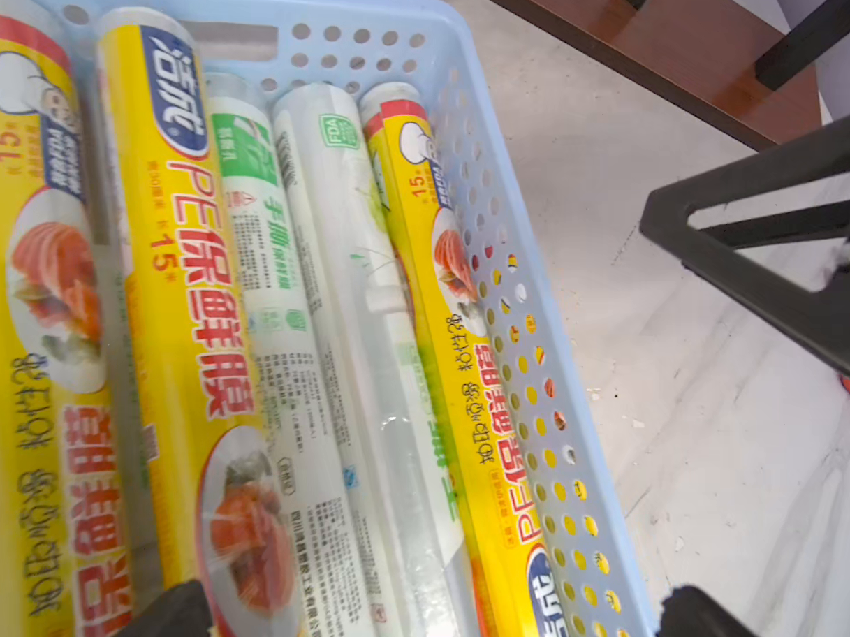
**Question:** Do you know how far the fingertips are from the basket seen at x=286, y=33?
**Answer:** 24.0 cm

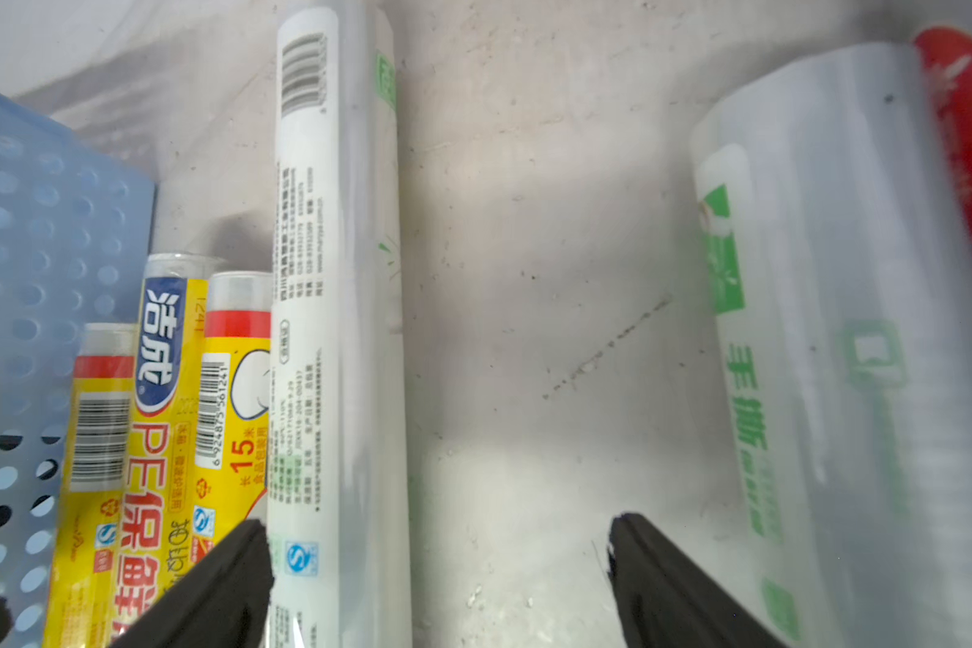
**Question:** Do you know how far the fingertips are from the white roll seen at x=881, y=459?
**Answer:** 9.4 cm

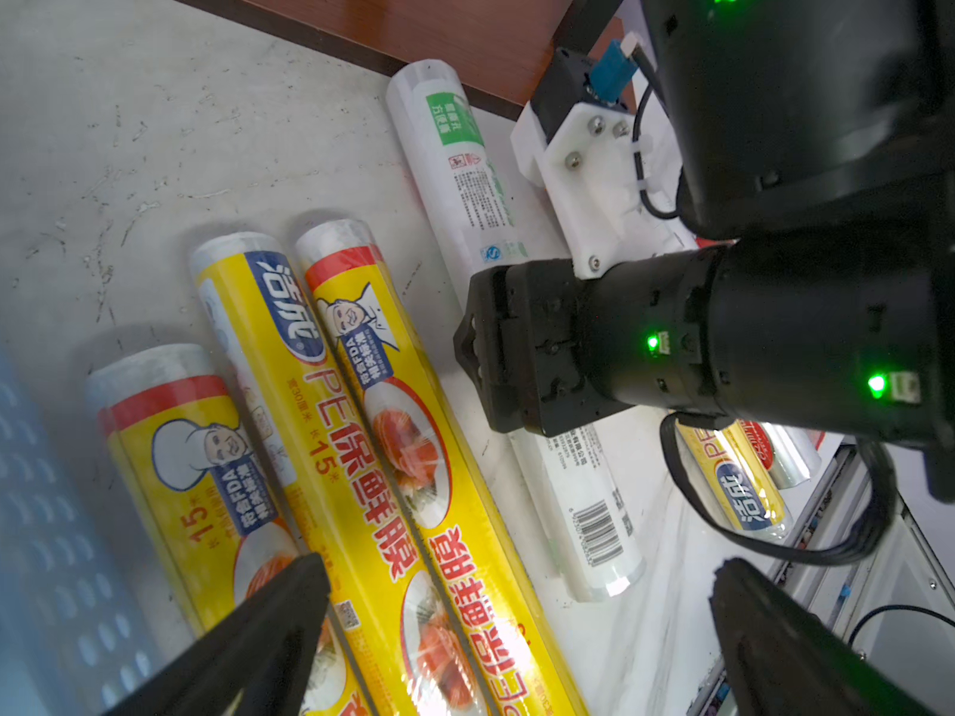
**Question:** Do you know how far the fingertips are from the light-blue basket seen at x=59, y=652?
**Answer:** 12.3 cm

